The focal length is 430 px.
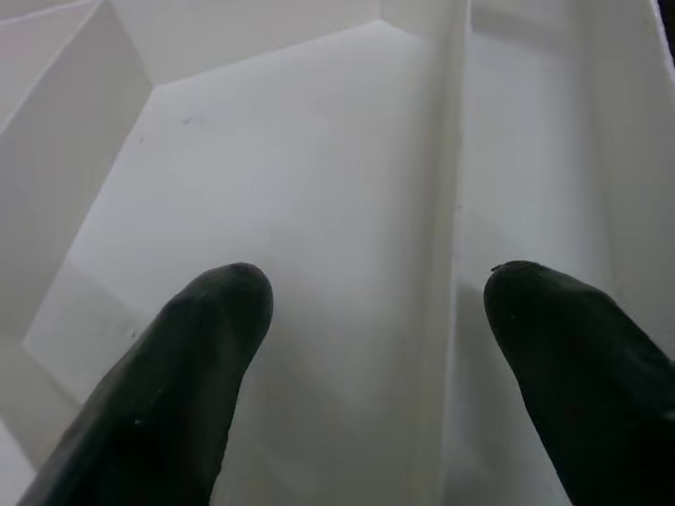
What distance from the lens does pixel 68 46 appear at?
0.154m

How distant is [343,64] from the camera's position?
187 millimetres

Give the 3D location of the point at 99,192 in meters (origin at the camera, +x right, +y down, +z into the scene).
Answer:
(-0.092, -0.023, 0.163)

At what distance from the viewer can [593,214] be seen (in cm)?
12.8

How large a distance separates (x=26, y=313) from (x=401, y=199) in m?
0.123

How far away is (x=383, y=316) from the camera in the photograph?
0.375 ft

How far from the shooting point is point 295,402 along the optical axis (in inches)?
4.07

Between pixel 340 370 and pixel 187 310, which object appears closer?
pixel 187 310

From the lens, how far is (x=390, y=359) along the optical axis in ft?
0.350

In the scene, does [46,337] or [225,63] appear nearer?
[46,337]

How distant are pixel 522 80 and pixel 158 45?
153 millimetres

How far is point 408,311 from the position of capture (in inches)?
4.49

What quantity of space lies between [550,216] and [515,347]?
0.058 m

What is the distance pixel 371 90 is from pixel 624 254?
0.109m

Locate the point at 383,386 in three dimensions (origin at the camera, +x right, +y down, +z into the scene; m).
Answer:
(0.010, 0.032, 0.103)

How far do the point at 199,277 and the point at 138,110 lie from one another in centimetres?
12.1

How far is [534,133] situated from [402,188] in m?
0.052

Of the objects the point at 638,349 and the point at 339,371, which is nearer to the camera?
the point at 638,349

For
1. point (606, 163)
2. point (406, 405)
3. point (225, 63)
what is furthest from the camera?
point (225, 63)

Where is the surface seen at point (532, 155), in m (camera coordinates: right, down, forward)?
(0.064, -0.032, 0.142)

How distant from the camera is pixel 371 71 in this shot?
7.13 inches

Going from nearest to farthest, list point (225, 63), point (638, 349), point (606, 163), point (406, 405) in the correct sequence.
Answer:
point (638, 349) → point (406, 405) → point (606, 163) → point (225, 63)

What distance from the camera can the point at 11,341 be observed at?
0.425ft
